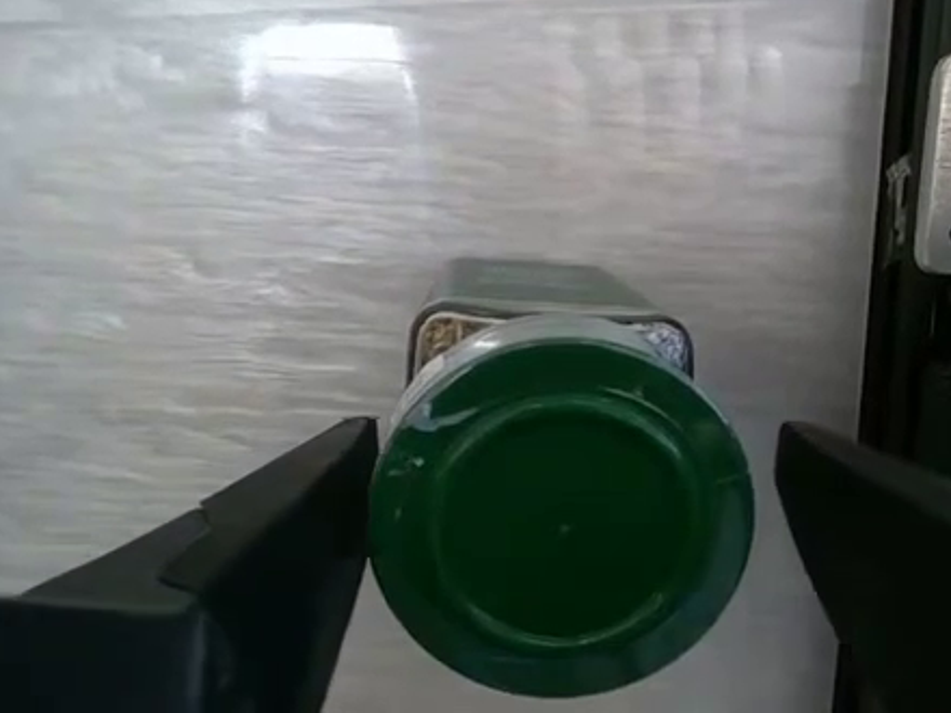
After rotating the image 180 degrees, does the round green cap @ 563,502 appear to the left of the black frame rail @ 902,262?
No.
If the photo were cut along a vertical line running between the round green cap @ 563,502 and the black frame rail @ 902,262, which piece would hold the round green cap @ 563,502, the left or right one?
Left.
